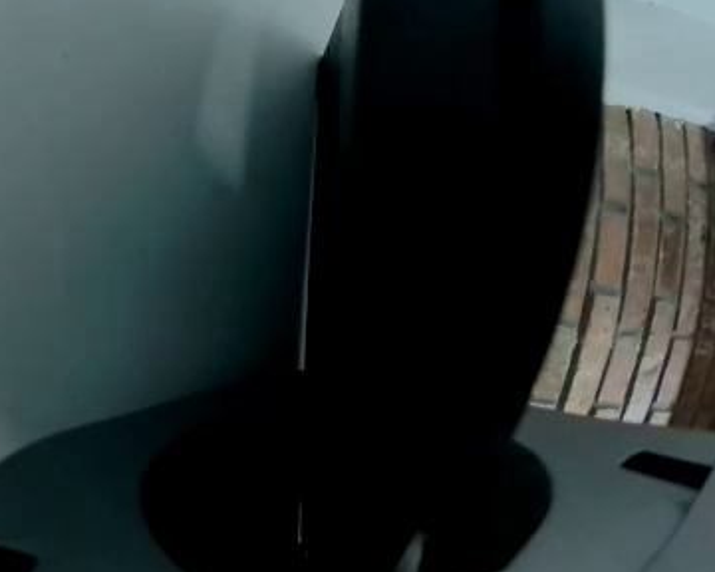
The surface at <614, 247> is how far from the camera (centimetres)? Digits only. 34.6
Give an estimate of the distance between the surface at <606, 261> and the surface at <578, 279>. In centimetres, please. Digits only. 4.9
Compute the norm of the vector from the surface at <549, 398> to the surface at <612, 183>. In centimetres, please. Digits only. 31.2
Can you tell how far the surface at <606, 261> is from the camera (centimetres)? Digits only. 35.1
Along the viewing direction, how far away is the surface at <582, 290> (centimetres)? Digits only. 36.3
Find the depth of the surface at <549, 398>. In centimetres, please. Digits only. 38.7
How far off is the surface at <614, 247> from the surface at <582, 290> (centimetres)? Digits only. 7.7
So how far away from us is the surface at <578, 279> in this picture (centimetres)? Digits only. 36.3
